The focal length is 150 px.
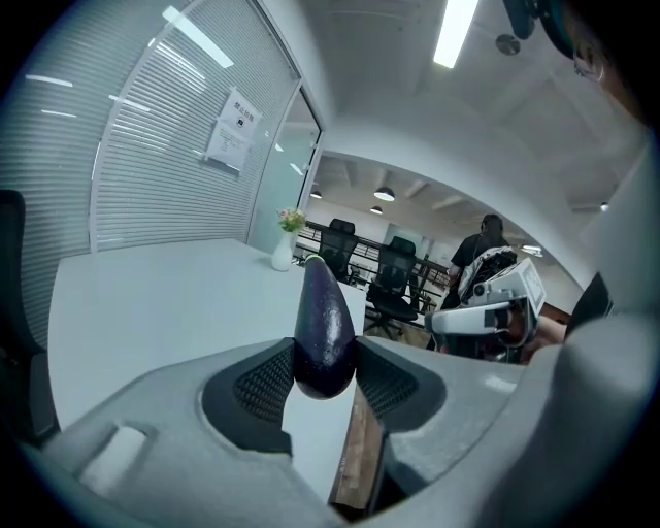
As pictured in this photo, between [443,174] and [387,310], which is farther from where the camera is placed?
[443,174]

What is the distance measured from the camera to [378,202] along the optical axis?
12.257 feet

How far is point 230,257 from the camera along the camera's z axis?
0.732 m

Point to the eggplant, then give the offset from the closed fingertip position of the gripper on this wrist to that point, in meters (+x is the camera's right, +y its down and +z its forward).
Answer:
[323, 328], offset (-0.012, -0.007, -0.007)

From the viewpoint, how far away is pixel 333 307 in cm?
11.2

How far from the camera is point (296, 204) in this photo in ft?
7.220

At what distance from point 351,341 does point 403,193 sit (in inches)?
168.41

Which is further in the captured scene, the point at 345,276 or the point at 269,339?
the point at 345,276

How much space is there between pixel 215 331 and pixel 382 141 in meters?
2.855

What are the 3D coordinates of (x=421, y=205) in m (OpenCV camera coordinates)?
(2.332, -1.444, 3.497)

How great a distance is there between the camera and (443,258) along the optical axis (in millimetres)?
3582

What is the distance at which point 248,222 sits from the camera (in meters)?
1.283

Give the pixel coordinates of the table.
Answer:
[143, 293]

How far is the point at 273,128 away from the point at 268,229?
103.2cm

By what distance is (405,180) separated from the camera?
10.079ft

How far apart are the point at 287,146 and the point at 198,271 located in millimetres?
1607

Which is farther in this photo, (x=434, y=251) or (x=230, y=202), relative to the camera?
(x=434, y=251)

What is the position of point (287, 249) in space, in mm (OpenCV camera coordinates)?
(-213, -67, 765)

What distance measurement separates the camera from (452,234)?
3446mm
